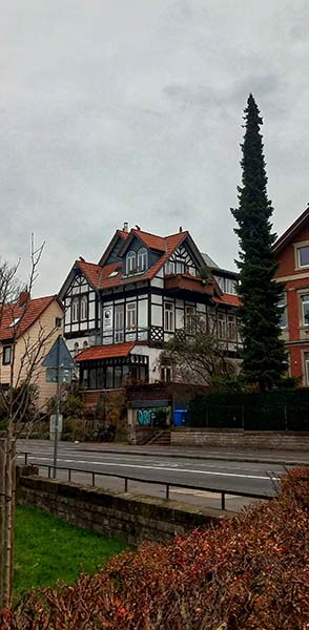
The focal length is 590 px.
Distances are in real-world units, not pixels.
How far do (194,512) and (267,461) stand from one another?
1539 cm

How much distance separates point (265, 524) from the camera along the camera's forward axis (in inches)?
201

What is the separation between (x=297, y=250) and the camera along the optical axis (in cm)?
3797

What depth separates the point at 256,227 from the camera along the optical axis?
3391cm

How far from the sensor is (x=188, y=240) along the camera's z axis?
4756cm

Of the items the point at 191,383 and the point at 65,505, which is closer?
the point at 65,505

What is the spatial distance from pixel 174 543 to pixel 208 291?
42.7m

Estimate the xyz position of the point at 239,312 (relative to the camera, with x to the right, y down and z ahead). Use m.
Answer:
(4.77, -0.15, 33.53)

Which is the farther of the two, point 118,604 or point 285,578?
point 285,578

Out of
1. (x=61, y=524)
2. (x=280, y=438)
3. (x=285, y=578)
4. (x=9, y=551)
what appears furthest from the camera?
(x=280, y=438)

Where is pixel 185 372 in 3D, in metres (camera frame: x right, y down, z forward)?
(2.16, 3.98, 41.34)

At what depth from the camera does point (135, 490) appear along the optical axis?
535 inches

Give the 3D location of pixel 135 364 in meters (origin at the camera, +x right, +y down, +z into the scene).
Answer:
(-1.38, 3.54, 42.22)

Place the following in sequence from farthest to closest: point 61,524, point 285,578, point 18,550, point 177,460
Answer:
point 177,460
point 61,524
point 18,550
point 285,578

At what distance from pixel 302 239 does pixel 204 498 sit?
1112 inches

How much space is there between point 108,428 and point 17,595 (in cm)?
3187

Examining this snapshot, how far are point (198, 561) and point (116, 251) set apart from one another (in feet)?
157

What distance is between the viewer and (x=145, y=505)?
8711 millimetres

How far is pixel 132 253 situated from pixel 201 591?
4430 cm

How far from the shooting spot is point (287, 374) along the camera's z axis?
3634 centimetres

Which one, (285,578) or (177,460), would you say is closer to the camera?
(285,578)

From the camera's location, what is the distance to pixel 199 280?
46750 mm

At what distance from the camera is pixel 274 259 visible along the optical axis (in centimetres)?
3656
